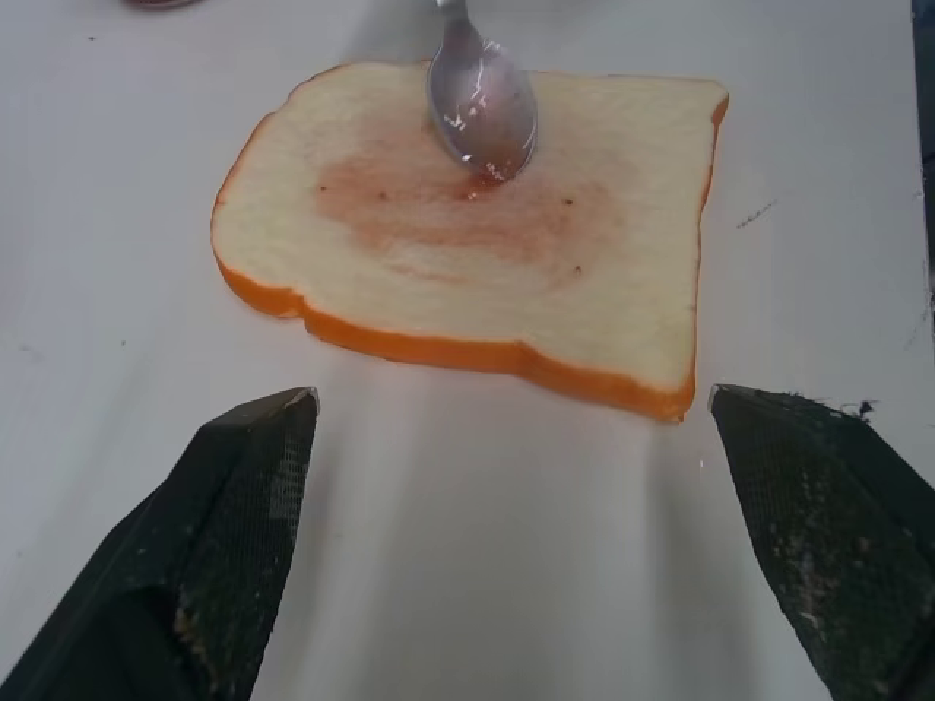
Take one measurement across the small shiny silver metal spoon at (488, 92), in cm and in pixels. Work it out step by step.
True size ~ 3.1 cm
Endpoints: (427, 92), (532, 92)
Size in pixels = 532 - 427 = 105 px
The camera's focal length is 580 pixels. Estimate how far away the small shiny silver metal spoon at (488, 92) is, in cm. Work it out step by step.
Distance = focal length * true size / size in pixels = 580 * 3.1 / 105 = 17.1 cm
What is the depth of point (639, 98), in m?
0.169
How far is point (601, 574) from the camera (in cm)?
11.8
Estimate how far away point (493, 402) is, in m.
0.139
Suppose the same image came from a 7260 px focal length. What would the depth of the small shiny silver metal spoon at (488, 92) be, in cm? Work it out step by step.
Distance = focal length * true size / size in pixels = 7260 * 3.1 / 105 = 214.3 cm
